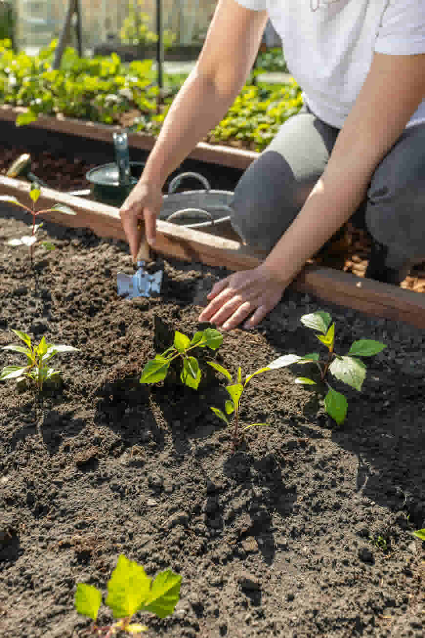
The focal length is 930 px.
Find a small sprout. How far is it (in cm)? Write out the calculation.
Position in the image: (333, 363)
Edge pixels: (311, 313), (345, 419)
Size in the image = √((345 - 311)² + (419 - 313)²) = 111 px
True size ≈ 18.0 cm
Distance = focal length × true size / size in the image = 930 × 18.0 / 111 = 150.8 cm
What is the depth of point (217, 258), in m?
1.892
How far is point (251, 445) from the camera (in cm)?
150.7
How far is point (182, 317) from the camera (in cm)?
174.2
